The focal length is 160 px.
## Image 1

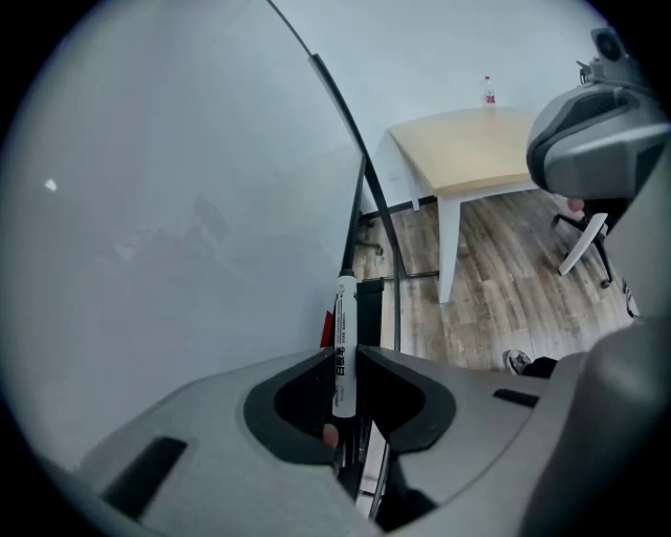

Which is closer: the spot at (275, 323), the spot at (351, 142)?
the spot at (275, 323)

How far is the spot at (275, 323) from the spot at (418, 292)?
1013 mm

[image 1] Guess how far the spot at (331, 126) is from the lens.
242 mm

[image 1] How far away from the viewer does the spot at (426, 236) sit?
1156 mm

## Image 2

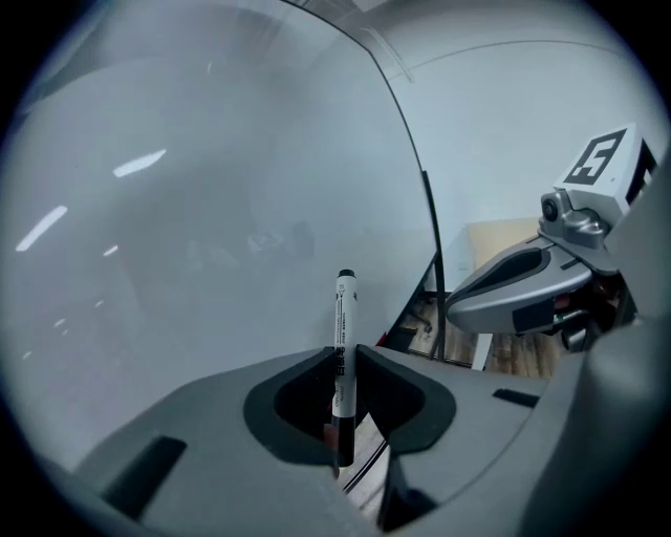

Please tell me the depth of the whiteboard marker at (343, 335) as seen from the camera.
111 mm

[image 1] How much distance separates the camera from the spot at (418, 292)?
942 mm

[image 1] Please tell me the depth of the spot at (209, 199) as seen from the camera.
68 mm

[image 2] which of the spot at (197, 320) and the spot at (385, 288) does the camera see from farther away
the spot at (385, 288)

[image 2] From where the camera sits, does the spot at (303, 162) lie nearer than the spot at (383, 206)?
yes

